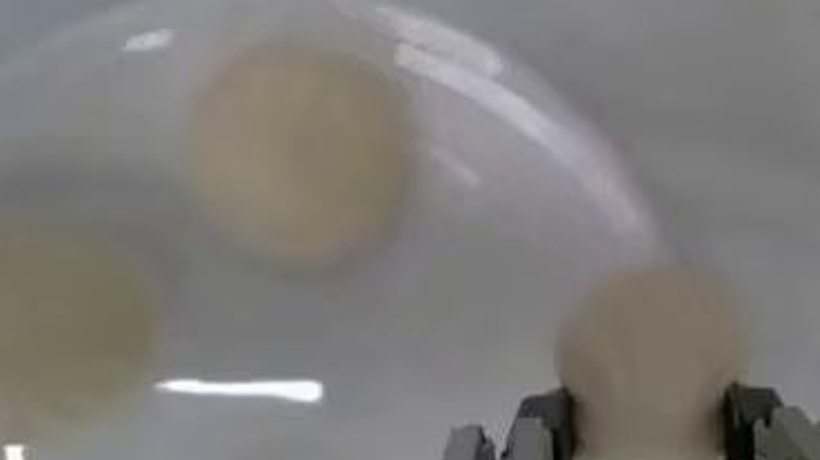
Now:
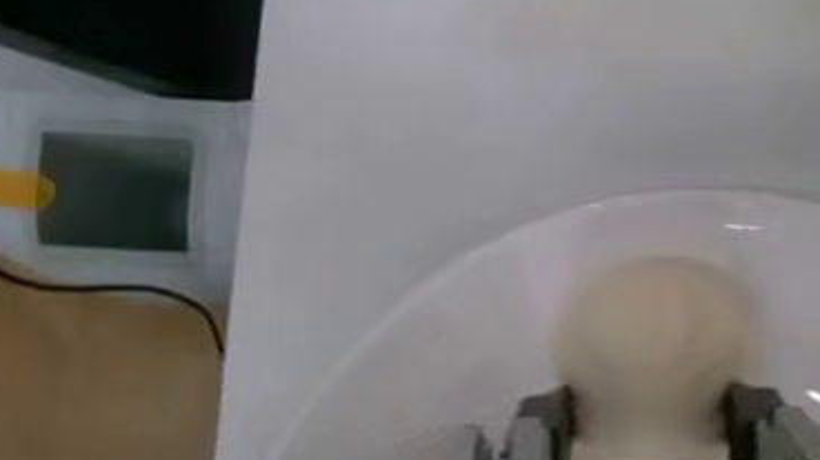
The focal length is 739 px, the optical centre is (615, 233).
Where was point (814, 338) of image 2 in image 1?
[457, 119]
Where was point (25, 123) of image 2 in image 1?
out of view
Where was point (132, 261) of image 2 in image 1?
out of view
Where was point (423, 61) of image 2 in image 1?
out of view
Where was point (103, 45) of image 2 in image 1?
out of view
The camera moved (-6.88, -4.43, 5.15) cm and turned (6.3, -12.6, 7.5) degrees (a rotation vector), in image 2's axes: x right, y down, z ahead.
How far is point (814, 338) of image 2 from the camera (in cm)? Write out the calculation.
Match in image 1: (457, 119)
Lens distortion: small
With the camera's turn undone = (457, 119) rotated by (-6.3, 12.6, -7.5) degrees = (615, 213)
Disparity in x = 615 - 814 = -199 px
Pixels from centre = 615 - 615 = 0 px
Depth = (focal length · move right - pixels from centre · move ahead) / disparity = (739 · (-6.88) - 0 · 5.15) / (-199) = (-5084.32 - 0) / (-199) = -5084.32 / (-199) = 25.5 cm
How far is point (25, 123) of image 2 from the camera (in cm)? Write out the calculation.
Match in image 1: out of view, so can't triangulate
Estimated depth ≈ 78.9 cm
